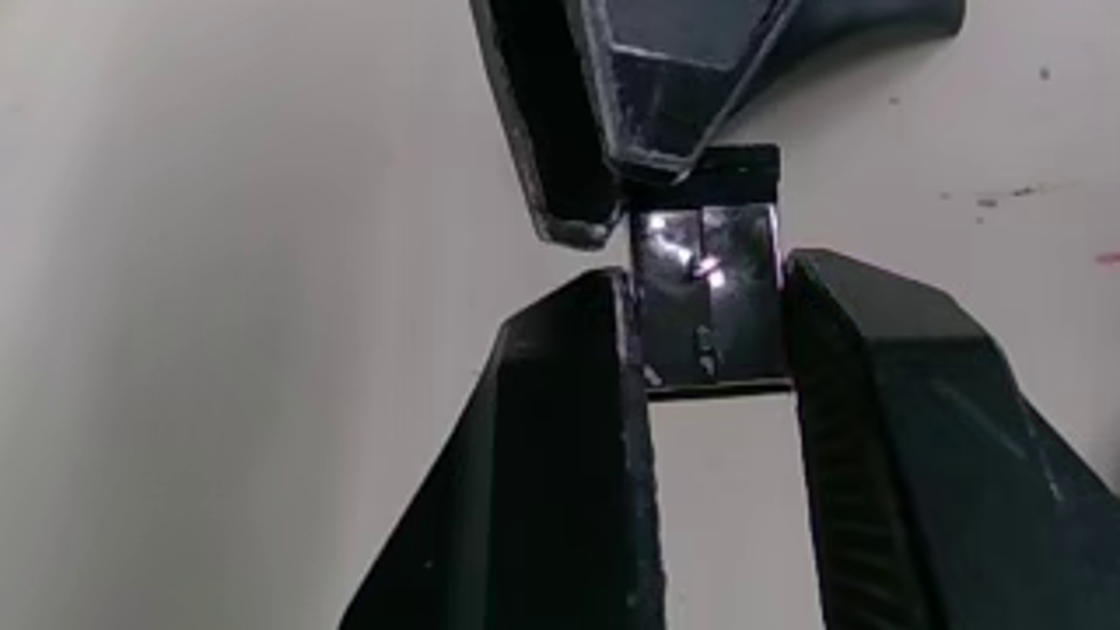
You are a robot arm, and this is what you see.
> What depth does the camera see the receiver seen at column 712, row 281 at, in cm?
9.5cm
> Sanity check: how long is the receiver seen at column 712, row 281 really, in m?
0.016m
